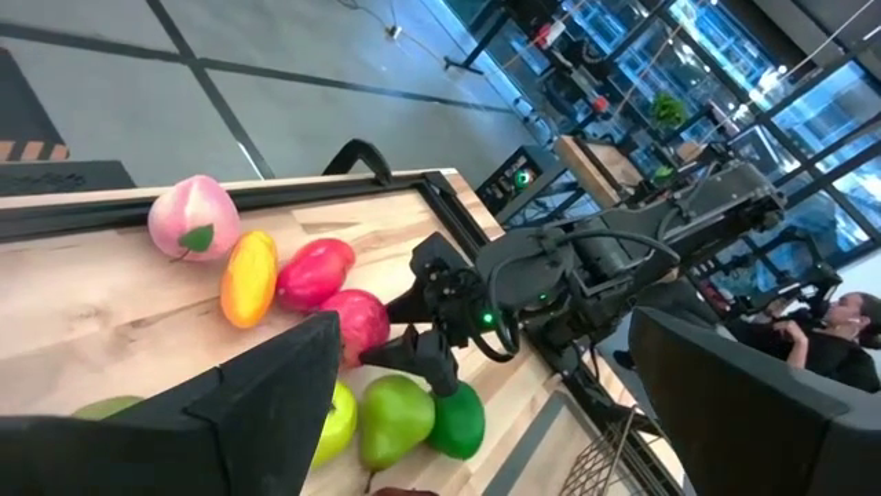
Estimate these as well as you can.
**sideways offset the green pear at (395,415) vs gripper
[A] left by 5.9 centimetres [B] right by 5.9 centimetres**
A

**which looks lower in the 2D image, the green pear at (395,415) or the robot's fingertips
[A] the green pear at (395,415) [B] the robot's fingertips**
A

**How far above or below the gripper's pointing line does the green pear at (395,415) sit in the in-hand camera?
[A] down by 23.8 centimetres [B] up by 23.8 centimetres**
A

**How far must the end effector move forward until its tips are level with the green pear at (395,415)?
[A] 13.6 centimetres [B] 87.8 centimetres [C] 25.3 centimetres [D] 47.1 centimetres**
C

